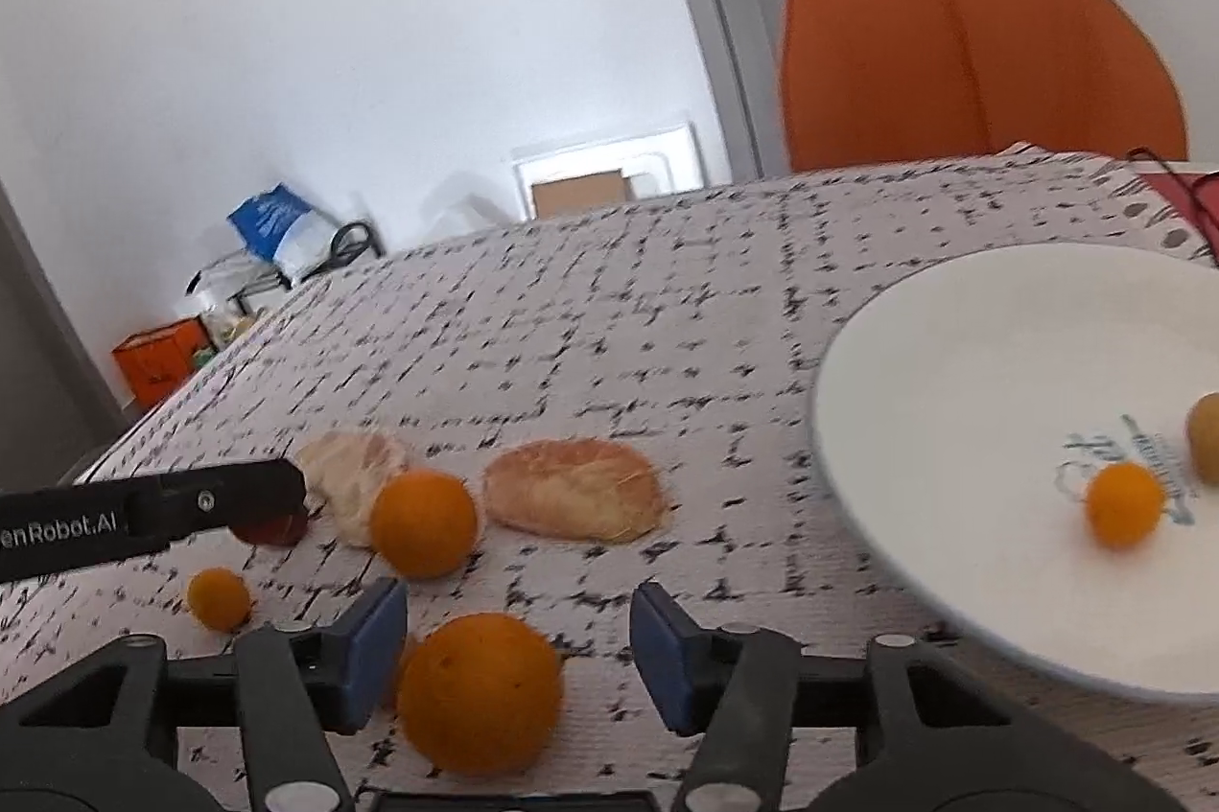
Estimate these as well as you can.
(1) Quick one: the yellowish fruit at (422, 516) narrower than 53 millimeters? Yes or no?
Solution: yes
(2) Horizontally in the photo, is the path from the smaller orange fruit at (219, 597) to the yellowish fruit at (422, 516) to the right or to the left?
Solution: right
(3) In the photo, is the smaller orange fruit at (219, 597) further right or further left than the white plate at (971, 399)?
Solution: left
